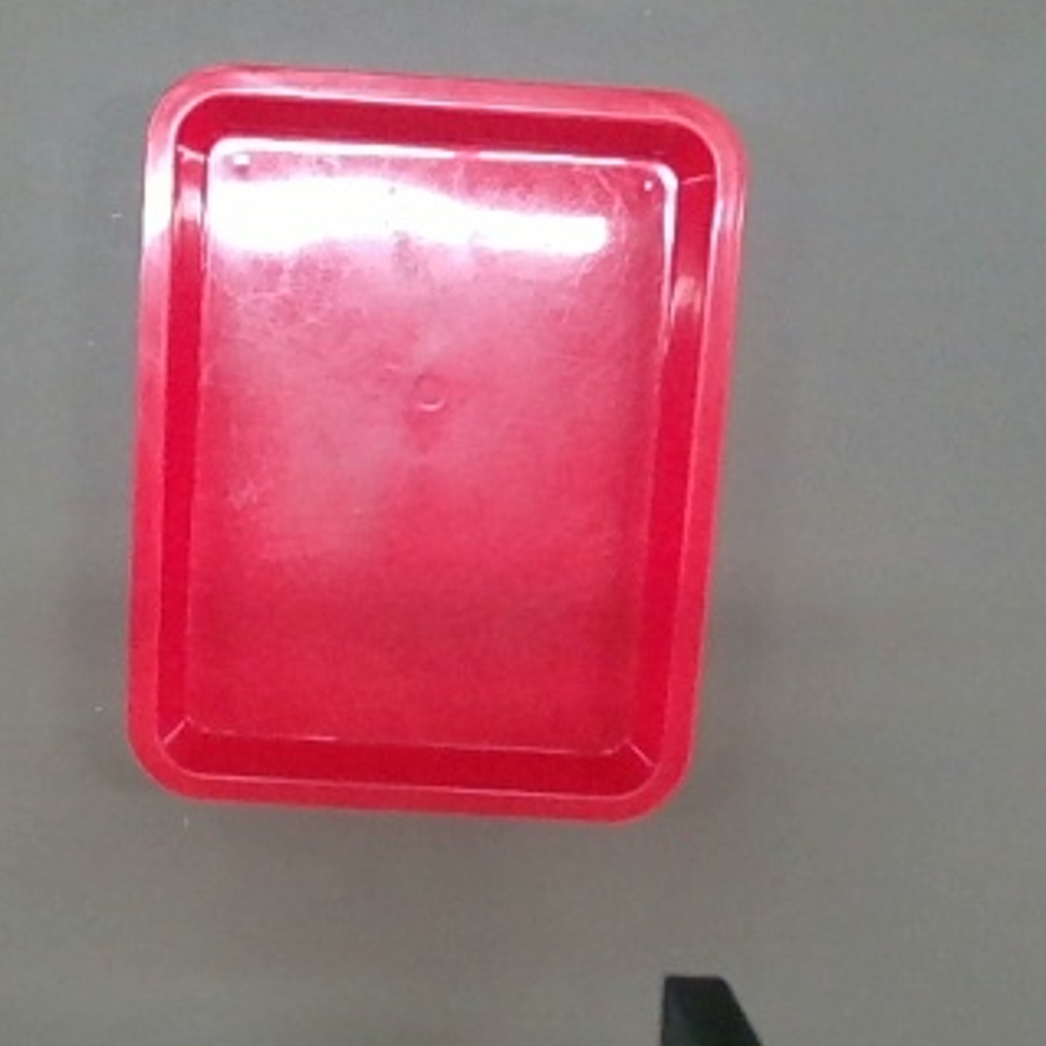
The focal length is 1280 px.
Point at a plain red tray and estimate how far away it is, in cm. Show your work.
Pixel: (432, 442)
Edge pixels: (404, 806), (452, 81)
Size in the image = sqrt((452 - 404)**2 + (806 - 81)**2) = 727 px
Real size ~ 32.9 cm
Distance from the camera = focal length * real size / size in the image = 1280 * 32.9 / 727 = 57.9 cm
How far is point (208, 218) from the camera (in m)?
0.589
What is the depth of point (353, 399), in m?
0.601
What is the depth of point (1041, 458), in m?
0.606
